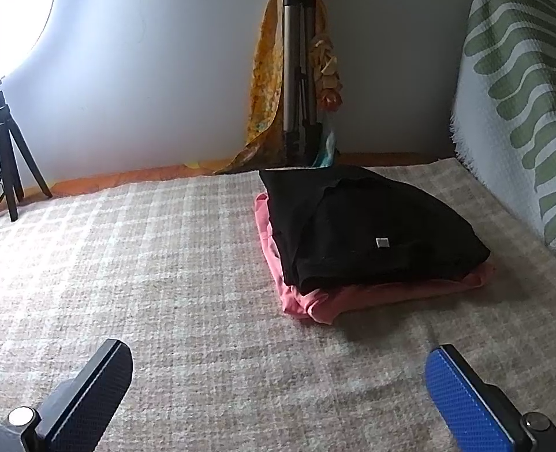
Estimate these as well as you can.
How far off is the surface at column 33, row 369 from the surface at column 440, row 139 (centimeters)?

Roughly 77.3 cm.

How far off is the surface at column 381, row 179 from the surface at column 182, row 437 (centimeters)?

Roughly 35.2 cm.

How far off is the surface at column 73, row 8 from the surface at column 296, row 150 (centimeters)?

Roughly 44.9 cm.

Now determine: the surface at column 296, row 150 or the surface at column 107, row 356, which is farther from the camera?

The surface at column 296, row 150.

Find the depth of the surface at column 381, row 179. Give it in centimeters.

Roughly 41.9 cm.

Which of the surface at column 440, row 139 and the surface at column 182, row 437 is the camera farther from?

The surface at column 440, row 139.

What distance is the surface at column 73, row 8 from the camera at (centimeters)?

Roughly 41.9 cm.

